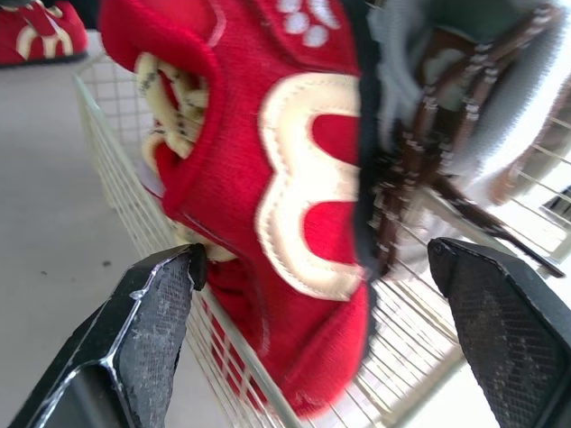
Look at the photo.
**Question:** What's the z-distance of the point at (156, 110) from the camera? Answer in cm. Answer in a sentence.
**Answer:** The point at (156, 110) lies at roughly 10.2cm from the camera.

**Question:** Estimate the real-world distance between the point at (351, 119) and the point at (379, 106). Answer in cm. Answer in a sentence.
**Answer:** Measured in 3D, the distance from the point at (351, 119) to the point at (379, 106) is 0.9cm.

**Question:** Who's closer to the camera, the point at (351, 119) or the point at (495, 392)? Answer in a sentence.
**Answer:** Of the point at (351, 119) and the point at (495, 392), the shallower in depth is the point at (495, 392).

**Question:** How far off is the point at (156, 110) from the point at (458, 320)? Answer in cm. Answer in a sentence.
**Answer:** The Euclidean distance from the point at (458, 320) to the point at (156, 110) measures 10.1cm.

